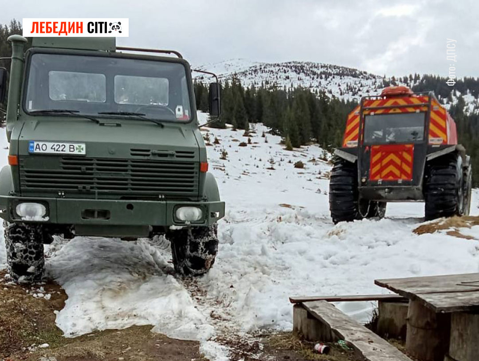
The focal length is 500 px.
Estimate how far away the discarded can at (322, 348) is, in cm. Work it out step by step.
Endpoints: (314, 346), (329, 351)
True size ~ 10.7 cm
Size in pixels = sqrt((329 - 314)**2 + (351 - 346)**2) = 16 px
Depth = focal length * true size / size in pixels = 500 * 10.7 / 16 = 334.4 cm
